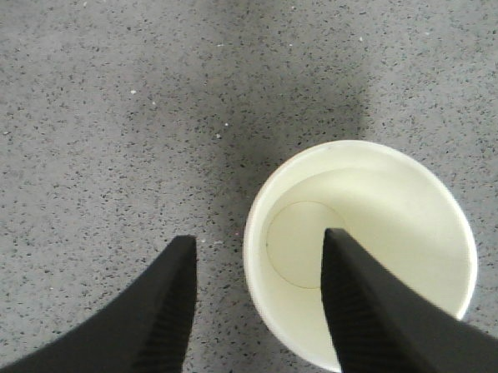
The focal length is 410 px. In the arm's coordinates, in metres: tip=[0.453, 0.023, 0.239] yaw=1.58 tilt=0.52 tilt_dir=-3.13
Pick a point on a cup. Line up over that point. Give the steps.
Cup: at (392, 215)
Going straight down, the gripper lands at: (255, 248)
Offset right in the image ≈ 0.062 m
Offset up in the image ≈ 0.013 m
Image right, in the arm's axes = (cos(yaw), sin(yaw)) = (cos(1.58), sin(1.58)) = (-0.009, 1.000)
Image up, in the arm's axes = (-sin(yaw), cos(yaw)) = (-1.000, -0.009)
Move = offset right * image right + offset up * image up = 0.062 * (-0.009, 1.000) + 0.013 * (-1.000, -0.009) = (-0.014, 0.062) m
Goal = tip + move = (0.453, 0.023) + (-0.014, 0.062) = (0.439, 0.085) m
Length of the move = sqrt((-0.014)^2 + 0.062^2) = 0.064 m
Lined up already (within 0.02 m)? 0.064 >= 0.02, so no
